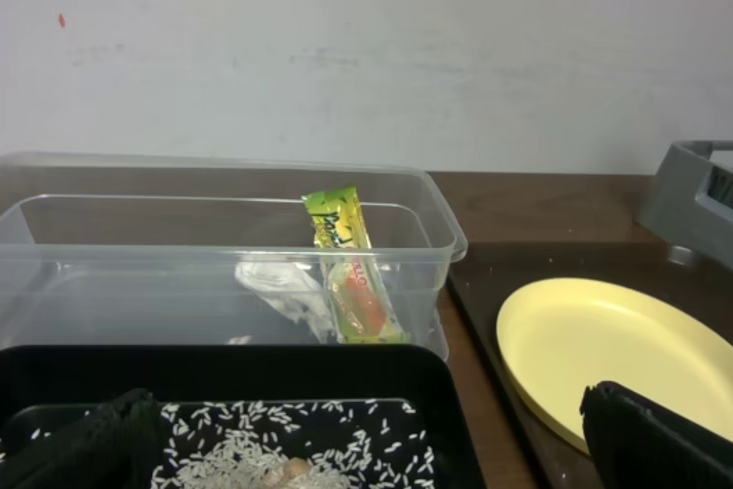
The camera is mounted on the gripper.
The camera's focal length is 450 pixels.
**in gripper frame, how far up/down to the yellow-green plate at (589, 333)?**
It's 149 millimeters down.

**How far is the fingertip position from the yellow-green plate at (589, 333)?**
About 326 millimeters straight-line.

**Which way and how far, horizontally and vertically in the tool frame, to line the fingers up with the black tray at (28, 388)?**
Move the gripper 197 millimeters left and 113 millimeters down.

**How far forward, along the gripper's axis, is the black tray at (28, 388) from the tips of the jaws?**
It's 124 millimeters.

